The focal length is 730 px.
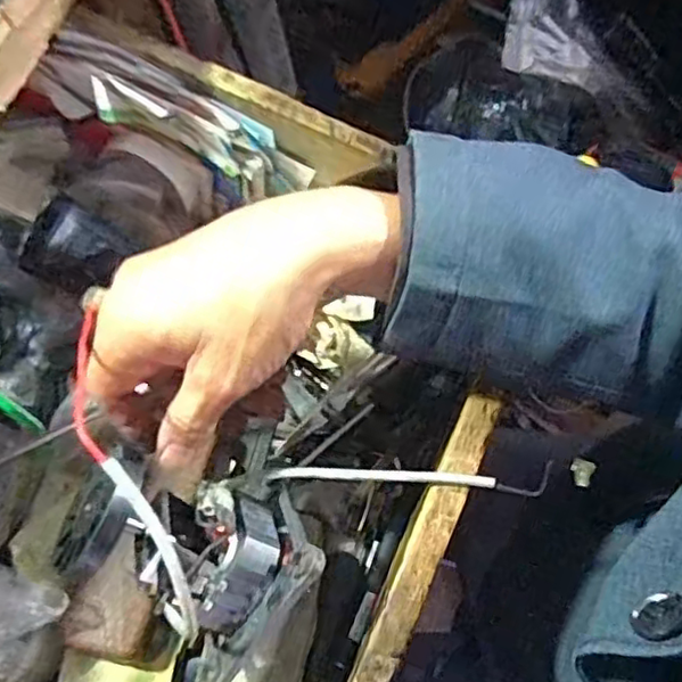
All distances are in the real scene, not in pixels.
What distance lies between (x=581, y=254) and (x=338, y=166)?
0.174 metres

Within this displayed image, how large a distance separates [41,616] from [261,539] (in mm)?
127

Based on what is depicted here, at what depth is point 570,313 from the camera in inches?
13.21

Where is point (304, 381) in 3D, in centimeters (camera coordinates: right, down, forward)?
(-2.2, 3.1, 49.4)

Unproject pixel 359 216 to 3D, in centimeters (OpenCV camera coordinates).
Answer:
(1.0, -5.1, 33.7)

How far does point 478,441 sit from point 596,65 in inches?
17.56

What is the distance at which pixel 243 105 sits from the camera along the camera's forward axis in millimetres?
455

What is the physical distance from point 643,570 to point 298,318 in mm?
176

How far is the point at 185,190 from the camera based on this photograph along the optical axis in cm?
48.4

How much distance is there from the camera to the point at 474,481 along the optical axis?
0.368 meters

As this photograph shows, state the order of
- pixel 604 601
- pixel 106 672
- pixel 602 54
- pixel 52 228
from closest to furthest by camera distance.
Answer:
pixel 604 601
pixel 106 672
pixel 52 228
pixel 602 54

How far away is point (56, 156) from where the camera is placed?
0.501 metres

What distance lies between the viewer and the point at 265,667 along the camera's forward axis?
15.57 inches

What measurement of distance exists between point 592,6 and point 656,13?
56 mm

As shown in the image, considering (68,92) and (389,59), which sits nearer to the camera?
(68,92)

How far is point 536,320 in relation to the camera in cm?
33.6

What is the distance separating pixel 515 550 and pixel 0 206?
16.52 inches

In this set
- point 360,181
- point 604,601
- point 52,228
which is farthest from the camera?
point 52,228

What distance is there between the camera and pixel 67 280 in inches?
18.40

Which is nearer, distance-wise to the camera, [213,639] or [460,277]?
[460,277]

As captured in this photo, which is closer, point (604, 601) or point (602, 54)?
point (604, 601)

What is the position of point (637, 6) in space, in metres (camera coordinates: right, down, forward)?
(0.258, -0.279, 0.669)

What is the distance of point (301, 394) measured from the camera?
48.9 centimetres
